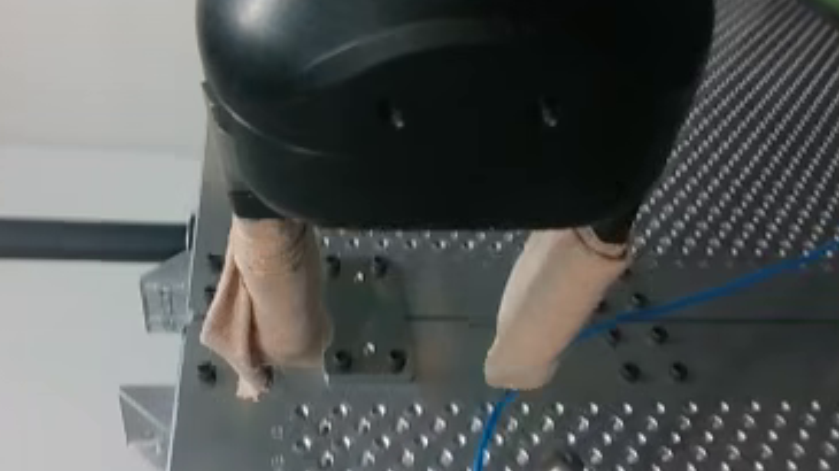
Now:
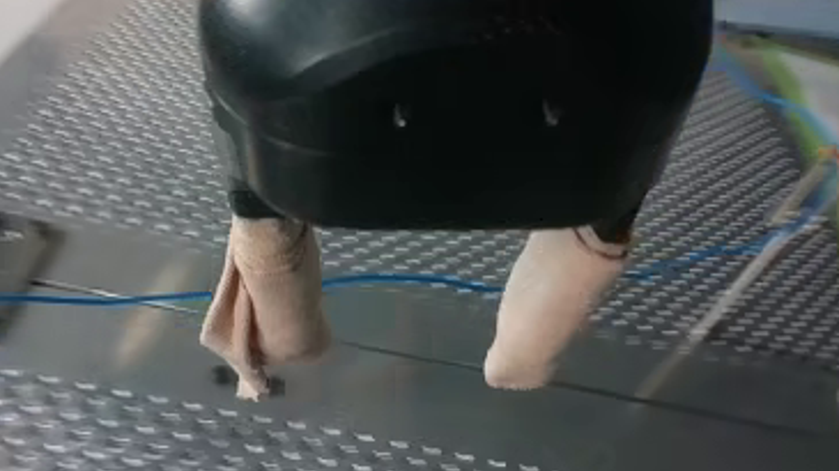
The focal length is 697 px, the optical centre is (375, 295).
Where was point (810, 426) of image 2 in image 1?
out of view
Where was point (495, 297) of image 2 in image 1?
[787, 252]
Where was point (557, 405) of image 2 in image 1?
out of view
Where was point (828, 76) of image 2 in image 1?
out of view
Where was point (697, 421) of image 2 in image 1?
out of view
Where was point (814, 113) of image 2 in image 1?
out of view
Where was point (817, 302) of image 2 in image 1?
out of view
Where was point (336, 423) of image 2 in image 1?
[751, 397]
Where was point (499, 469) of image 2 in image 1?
out of view
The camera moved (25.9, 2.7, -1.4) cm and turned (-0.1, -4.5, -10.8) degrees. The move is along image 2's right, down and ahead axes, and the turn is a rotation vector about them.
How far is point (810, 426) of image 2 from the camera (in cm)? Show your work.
Same point in image 1: out of view, so can't triangulate
Depth by eye ≈ 48.6 cm
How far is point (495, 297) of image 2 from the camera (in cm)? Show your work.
Same point in image 1: (787, 252)
Lens distortion: small
Corrected for the turn = (787, 252) rotated by (0.1, 4.5, 10.8) degrees = (865, 336)
Parallax in x = 865 - 495 = 370 px
Pixels from centre = 865 - 375 = 490 px
Depth = (focal length × move right - pixels from centre × move ahead) / parallax = (697 × 25.9 - 490 × (-1.4)) / 370 = (18052.3 - (-686)) / 370 = 18738.3 / 370 = 50.6 cm
